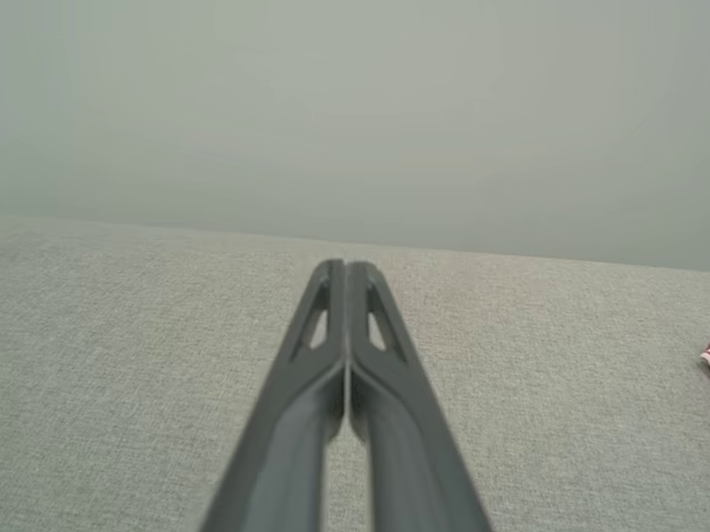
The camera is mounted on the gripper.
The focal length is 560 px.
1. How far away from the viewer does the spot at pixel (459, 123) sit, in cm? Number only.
65.7
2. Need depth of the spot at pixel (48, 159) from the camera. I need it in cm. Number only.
76.0
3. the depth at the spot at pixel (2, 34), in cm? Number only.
67.1
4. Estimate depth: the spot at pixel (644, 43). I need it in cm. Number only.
58.5
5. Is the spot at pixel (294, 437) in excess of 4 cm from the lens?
Yes.
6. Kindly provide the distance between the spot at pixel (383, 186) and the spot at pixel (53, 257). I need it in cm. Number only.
40.2
